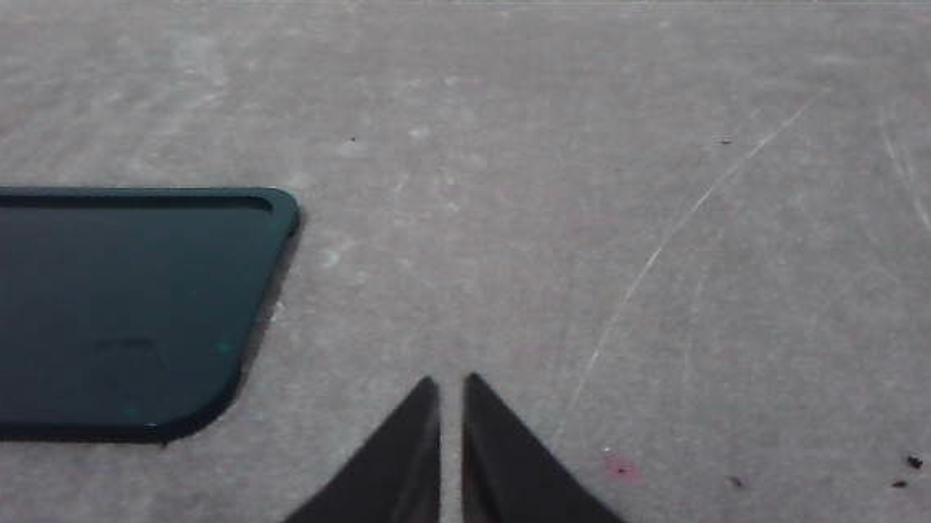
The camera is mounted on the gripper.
To line up with the dark flat plate seen at 73,307, the gripper must shift left.
Ignoring sideways offset, the dark flat plate seen at 73,307 is ahead of the fingertips along the gripper's axis by 0.18 m.
